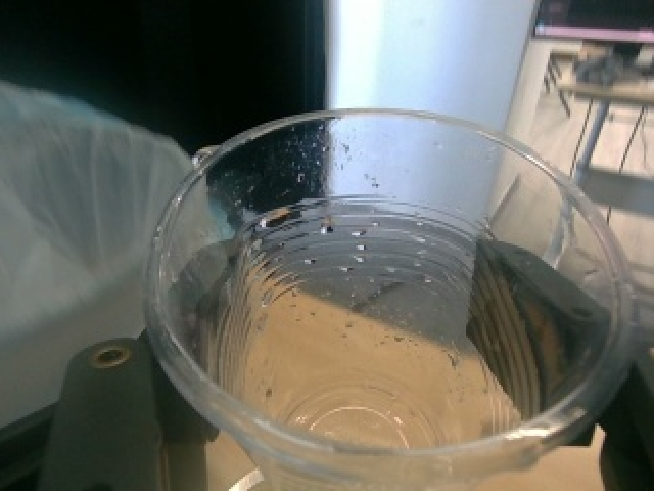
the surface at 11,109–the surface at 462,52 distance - 1.55m
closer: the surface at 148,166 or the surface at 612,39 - The surface at 148,166
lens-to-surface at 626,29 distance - 1.39m
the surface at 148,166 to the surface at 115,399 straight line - 0.24m
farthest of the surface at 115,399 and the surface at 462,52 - The surface at 462,52
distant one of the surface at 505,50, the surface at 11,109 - The surface at 505,50
